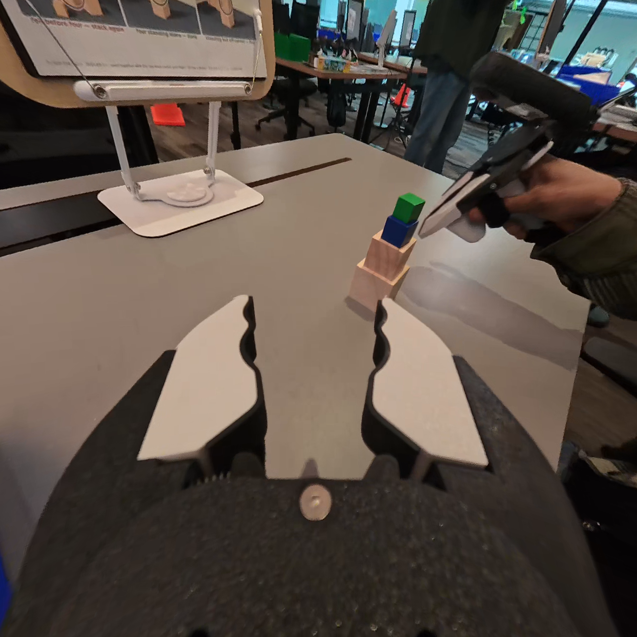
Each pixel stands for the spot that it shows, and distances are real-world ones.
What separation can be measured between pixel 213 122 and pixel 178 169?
147 millimetres

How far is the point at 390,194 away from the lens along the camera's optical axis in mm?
592

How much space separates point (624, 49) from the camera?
3.730 meters

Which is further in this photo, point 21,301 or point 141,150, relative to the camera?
point 141,150

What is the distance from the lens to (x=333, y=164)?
666mm

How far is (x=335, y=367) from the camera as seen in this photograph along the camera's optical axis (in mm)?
279

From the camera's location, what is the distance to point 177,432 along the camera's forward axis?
64mm

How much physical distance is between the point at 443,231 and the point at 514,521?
544 mm

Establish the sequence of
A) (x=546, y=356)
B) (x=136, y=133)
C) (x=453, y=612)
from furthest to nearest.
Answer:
(x=136, y=133) > (x=546, y=356) > (x=453, y=612)

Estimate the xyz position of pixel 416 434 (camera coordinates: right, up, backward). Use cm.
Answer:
(2.4, -2.8, -6.6)

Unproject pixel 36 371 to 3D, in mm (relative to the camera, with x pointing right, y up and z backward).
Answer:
(-247, -46, -234)

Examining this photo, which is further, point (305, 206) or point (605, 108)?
point (605, 108)

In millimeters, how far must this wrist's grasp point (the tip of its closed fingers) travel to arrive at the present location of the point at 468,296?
332

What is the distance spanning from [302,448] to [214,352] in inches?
6.59

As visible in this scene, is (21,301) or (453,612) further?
(21,301)

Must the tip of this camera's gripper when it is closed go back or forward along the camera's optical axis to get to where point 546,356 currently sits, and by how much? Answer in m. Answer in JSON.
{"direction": "forward", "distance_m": 0.188}

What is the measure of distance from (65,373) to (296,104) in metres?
2.793

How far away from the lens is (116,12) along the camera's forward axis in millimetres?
270

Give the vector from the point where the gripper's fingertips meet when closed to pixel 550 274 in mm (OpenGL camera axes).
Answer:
(402, 66, -319)

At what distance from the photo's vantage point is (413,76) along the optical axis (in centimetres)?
272.5

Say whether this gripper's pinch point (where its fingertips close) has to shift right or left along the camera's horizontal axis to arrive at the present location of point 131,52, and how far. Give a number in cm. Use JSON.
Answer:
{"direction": "left", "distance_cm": 20.2}

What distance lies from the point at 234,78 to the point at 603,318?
2.118 meters

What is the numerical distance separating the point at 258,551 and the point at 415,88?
15.126 ft

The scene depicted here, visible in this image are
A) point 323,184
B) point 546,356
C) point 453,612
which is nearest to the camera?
point 453,612

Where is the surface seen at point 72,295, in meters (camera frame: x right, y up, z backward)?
(-0.270, 0.025, -0.293)

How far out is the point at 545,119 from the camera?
0.858 feet

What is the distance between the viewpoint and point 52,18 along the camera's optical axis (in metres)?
0.243
